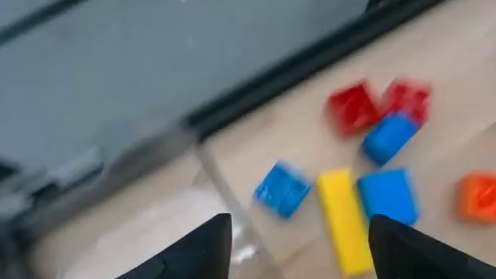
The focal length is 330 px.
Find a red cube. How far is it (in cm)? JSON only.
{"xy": [354, 111], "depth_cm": 24.8}
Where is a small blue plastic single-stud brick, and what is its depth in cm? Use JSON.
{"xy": [385, 189], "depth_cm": 22.6}
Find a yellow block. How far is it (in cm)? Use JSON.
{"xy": [335, 183], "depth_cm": 24.5}
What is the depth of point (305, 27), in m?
0.283
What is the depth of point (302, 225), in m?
0.254
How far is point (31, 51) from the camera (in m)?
0.299
